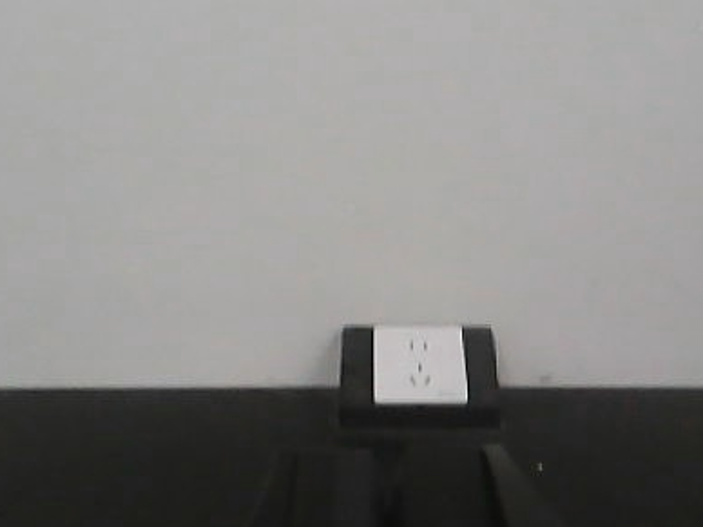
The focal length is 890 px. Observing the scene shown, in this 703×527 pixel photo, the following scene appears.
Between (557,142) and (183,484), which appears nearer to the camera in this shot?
(183,484)

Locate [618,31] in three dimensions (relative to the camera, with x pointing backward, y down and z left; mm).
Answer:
(-766, -199, -230)

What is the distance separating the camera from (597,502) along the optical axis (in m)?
0.686

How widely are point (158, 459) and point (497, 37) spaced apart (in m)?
0.461

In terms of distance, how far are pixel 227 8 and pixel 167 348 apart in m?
0.325

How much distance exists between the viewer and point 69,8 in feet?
2.537

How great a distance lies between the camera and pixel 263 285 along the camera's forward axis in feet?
2.784

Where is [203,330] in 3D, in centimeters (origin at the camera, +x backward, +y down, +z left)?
(-86.5, 6.5, 14.2)

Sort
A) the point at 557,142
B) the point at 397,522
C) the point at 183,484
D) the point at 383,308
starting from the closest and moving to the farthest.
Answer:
1. the point at 397,522
2. the point at 183,484
3. the point at 557,142
4. the point at 383,308

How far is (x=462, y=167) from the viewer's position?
0.807 metres

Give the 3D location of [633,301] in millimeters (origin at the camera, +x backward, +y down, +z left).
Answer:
(-843, 36, -268)

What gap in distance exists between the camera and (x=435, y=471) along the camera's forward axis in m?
0.109

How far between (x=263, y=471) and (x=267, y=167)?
0.270 metres

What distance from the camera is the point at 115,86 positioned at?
0.793 m

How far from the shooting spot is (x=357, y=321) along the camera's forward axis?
85.8 centimetres

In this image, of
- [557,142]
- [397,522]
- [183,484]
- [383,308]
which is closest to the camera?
[397,522]

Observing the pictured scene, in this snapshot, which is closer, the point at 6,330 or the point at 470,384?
the point at 470,384

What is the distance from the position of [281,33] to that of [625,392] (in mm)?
466

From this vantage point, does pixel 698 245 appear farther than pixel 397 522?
Yes

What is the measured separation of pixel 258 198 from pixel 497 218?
0.723 ft

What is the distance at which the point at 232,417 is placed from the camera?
822mm

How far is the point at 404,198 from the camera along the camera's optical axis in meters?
0.817

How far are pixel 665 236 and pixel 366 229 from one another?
10.90 inches
